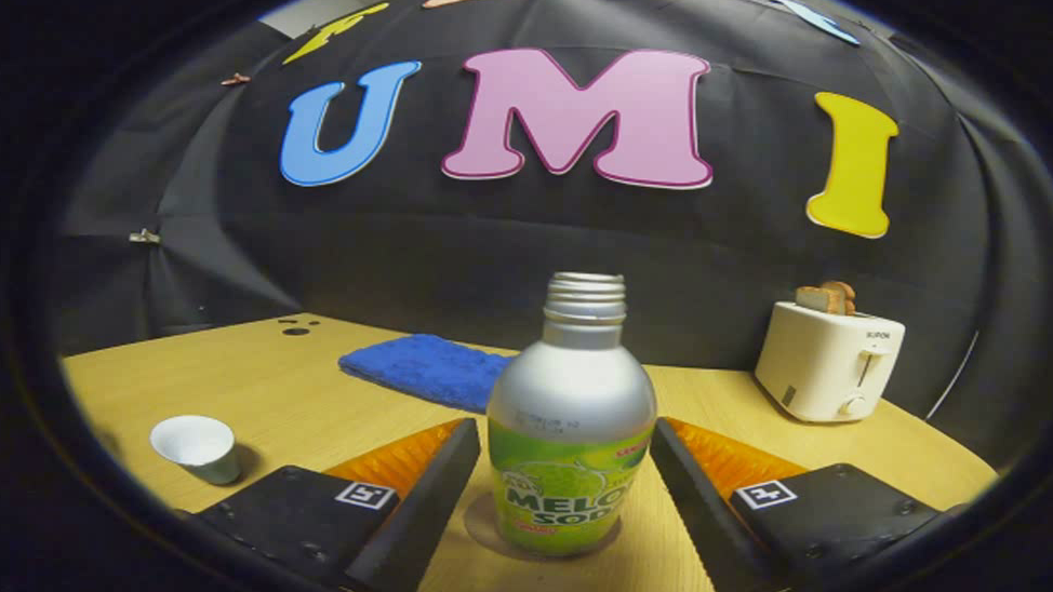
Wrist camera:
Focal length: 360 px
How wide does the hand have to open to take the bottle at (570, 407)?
around 6.4 centimeters
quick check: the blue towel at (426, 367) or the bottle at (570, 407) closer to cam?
the bottle
